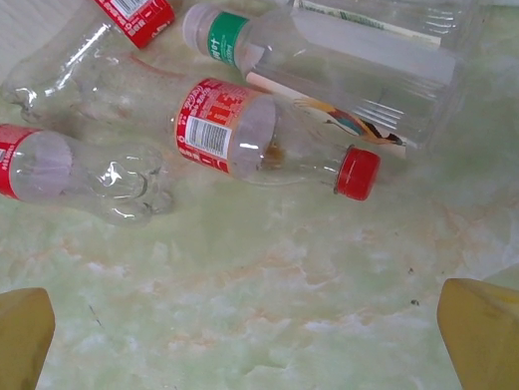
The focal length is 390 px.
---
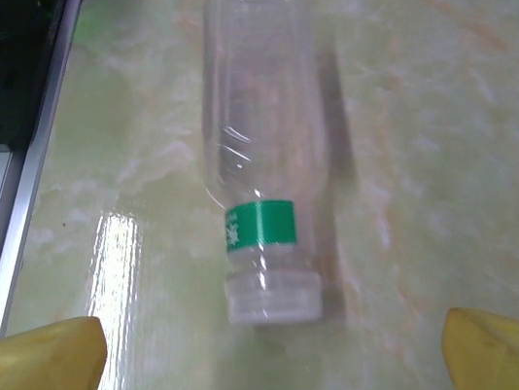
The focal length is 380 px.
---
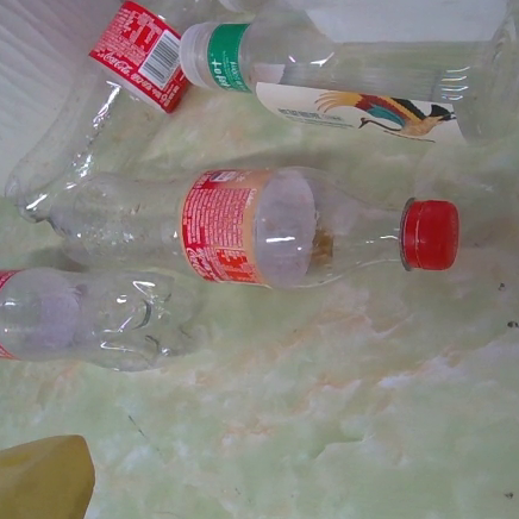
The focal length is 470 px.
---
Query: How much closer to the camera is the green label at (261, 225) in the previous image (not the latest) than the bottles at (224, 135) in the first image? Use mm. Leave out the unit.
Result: 89
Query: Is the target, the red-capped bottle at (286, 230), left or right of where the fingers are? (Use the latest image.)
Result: left
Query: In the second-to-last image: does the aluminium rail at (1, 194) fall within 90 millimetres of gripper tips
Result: No.
